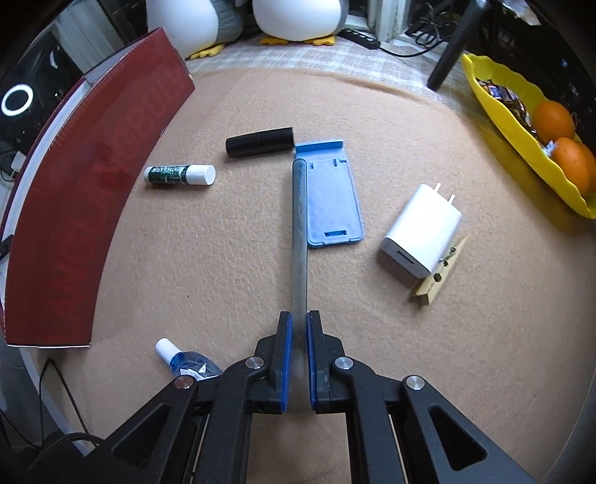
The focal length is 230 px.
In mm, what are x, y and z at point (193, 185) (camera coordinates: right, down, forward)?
(-84, -58, 164)

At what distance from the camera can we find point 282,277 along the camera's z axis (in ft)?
0.46

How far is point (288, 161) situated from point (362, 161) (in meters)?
0.05

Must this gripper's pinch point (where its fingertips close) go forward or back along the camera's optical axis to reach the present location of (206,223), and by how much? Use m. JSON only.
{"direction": "forward", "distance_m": 0.026}

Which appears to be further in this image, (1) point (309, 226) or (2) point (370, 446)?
(1) point (309, 226)

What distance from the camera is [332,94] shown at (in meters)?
0.17

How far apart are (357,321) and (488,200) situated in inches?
5.84

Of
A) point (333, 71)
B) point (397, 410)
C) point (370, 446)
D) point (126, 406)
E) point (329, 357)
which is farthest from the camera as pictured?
point (333, 71)

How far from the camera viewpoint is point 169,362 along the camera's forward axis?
0.12 metres

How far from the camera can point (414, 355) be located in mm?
122

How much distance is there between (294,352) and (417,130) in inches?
7.83

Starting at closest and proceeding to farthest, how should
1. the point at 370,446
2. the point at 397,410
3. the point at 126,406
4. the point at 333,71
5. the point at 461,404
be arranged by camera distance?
1. the point at 370,446
2. the point at 397,410
3. the point at 461,404
4. the point at 126,406
5. the point at 333,71

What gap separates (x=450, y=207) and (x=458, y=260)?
40 mm

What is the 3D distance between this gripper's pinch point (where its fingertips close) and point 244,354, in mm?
42

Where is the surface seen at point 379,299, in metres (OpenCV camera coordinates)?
(0.049, 0.024, 0.132)

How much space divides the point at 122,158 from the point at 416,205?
0.24 meters

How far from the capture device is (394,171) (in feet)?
0.49

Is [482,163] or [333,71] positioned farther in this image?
[333,71]

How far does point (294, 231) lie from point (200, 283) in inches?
2.83

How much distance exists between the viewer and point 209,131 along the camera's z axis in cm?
17.7

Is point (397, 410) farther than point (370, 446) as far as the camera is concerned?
Yes

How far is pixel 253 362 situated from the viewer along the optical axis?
0.08 m

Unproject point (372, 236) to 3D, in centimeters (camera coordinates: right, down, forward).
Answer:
(4.7, -1.4, 14.1)

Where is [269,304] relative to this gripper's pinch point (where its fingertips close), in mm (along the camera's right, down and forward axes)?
(-19, -9, 9)

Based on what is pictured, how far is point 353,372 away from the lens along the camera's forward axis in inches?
2.76

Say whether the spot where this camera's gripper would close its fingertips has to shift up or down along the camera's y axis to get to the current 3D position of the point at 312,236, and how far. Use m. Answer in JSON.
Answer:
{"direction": "up", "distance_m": 0.050}

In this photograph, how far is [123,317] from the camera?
146mm
